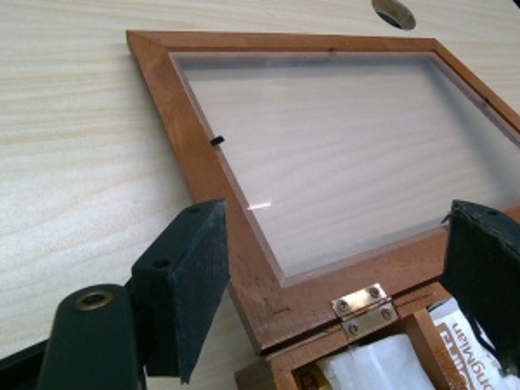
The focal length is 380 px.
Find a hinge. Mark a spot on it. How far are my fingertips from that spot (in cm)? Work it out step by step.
Where the fingertips would meet: pixel (338, 233), depth ≈ 11.4 cm
Hinge: pixel (364, 307), depth ≈ 14.3 cm
Ahead = object depth - fingertip depth = 14.3 - 11.4 = 2.9 cm
Right of the fingertips ≈ 1.3 cm
Down from the fingertips ≈ 3.0 cm
Total distance = sqrt(ahead^2 + right^2 + down^2) = sqrt(2.9^2 + 1.3^2 + 3.0^2) = 4.4 cm
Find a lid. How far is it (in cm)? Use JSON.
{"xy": [344, 132], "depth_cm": 25.9}
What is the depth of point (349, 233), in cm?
22.0
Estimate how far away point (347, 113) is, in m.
0.270
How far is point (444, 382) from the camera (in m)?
0.140
